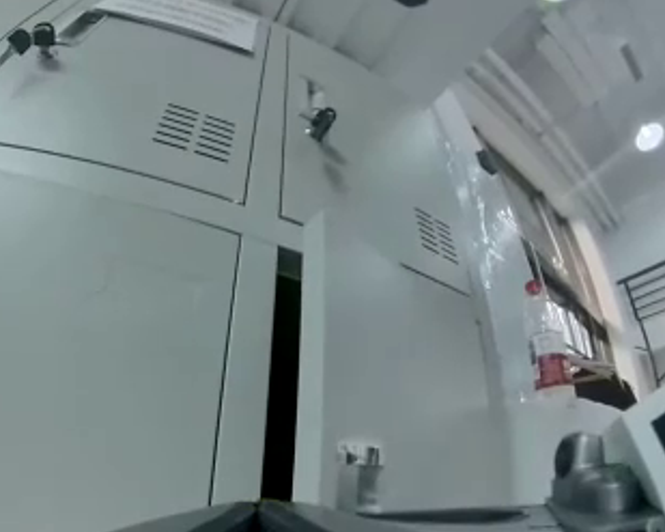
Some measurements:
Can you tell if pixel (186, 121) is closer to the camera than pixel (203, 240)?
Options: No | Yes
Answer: No
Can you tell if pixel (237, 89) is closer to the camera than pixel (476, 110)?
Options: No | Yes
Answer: Yes
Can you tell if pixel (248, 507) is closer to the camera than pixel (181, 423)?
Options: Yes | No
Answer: Yes
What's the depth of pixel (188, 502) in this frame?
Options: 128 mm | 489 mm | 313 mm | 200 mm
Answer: 128 mm
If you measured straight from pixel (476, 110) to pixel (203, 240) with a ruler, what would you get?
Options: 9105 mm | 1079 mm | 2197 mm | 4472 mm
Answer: 4472 mm
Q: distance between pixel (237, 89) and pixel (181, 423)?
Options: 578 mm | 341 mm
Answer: 341 mm
